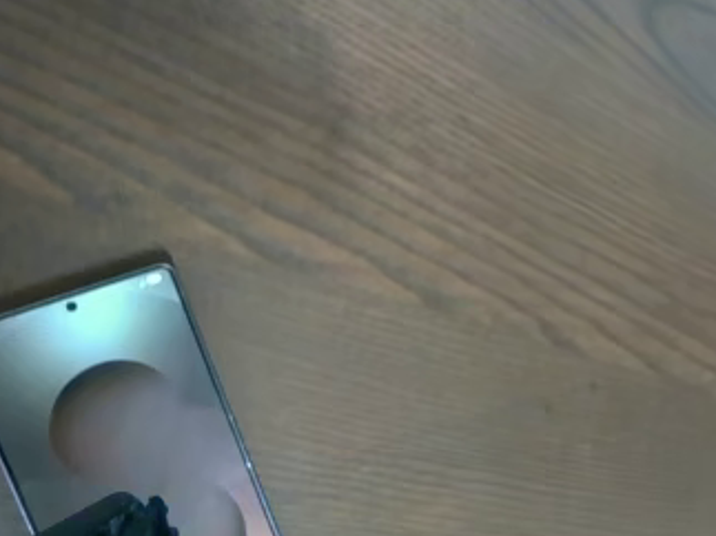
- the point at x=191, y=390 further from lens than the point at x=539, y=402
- Nope
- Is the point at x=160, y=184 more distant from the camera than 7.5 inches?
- Yep
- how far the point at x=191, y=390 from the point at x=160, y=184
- 3.4 inches
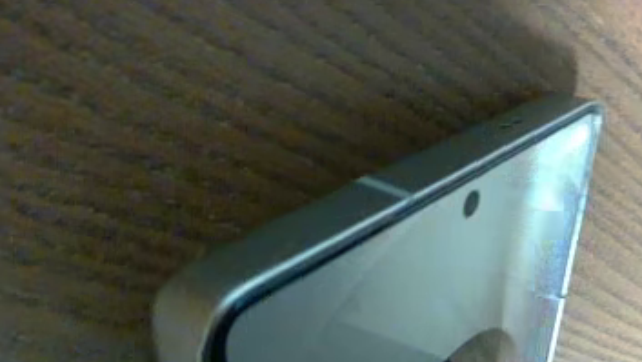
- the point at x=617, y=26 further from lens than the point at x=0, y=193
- Yep
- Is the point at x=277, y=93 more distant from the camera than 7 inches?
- Nope
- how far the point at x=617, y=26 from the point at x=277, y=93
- 2.6 inches
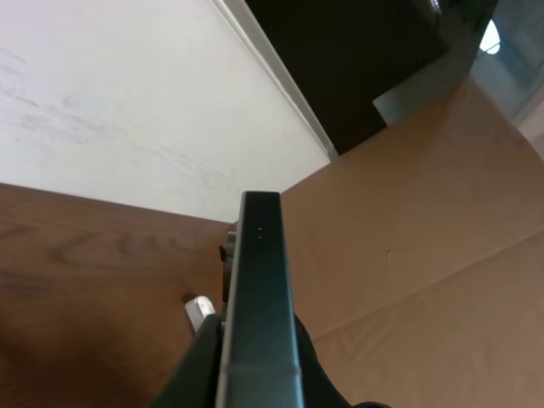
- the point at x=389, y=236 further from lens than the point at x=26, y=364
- Yep
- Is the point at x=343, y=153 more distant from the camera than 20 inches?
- Yep
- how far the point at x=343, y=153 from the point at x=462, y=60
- 14.4 inches
